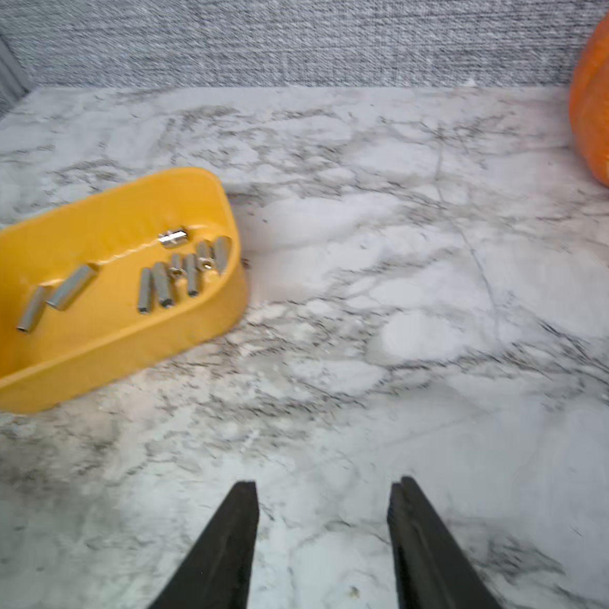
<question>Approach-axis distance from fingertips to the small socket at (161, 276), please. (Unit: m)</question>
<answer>0.250 metres</answer>
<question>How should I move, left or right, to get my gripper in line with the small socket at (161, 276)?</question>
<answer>left</answer>
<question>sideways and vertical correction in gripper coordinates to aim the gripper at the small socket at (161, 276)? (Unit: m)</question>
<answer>left by 0.160 metres, then down by 0.042 metres</answer>
